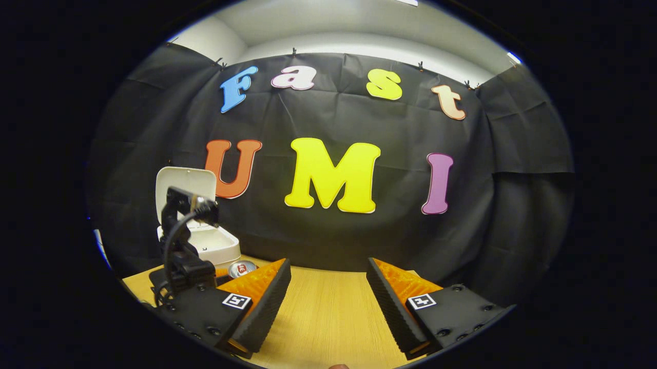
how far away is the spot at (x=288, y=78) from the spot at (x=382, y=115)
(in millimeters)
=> 550
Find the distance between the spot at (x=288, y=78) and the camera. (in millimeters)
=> 673
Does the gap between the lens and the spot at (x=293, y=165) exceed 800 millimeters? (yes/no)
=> no
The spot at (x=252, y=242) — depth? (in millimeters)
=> 660
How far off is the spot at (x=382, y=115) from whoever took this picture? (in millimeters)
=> 661
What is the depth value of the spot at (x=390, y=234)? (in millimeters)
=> 662
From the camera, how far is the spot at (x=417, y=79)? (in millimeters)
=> 663
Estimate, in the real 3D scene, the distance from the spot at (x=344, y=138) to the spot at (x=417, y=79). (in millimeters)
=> 673
